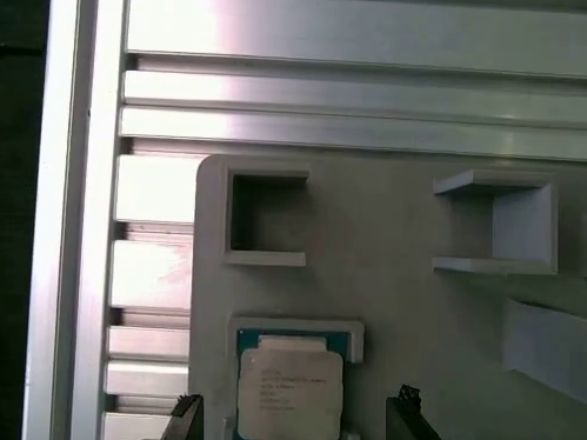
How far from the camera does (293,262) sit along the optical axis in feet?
0.562

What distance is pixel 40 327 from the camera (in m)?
0.207

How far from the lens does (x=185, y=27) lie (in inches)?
8.59

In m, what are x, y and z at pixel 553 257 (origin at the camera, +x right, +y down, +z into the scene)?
(0.095, 0.014, 0.175)

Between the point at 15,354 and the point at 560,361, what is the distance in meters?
1.126

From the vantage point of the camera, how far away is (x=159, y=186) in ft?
0.704

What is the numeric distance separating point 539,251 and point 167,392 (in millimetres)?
168

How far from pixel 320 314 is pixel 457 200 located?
0.080 metres

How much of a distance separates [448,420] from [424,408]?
1.2 cm

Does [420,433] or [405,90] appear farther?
[405,90]

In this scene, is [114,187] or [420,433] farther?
[114,187]

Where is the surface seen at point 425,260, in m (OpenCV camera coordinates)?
(0.059, 0.018, 0.213)

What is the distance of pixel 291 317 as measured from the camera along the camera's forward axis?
208 mm

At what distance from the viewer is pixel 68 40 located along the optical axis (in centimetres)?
21.3

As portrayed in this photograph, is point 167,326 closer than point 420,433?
No

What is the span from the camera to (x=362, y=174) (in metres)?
0.214

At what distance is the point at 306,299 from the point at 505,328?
0.091m

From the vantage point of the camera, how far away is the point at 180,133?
0.217 metres

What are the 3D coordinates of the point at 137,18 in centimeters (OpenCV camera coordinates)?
(-7.4, -9.6, 21.7)

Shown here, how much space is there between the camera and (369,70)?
8.81 inches

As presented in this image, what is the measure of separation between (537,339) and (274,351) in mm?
107
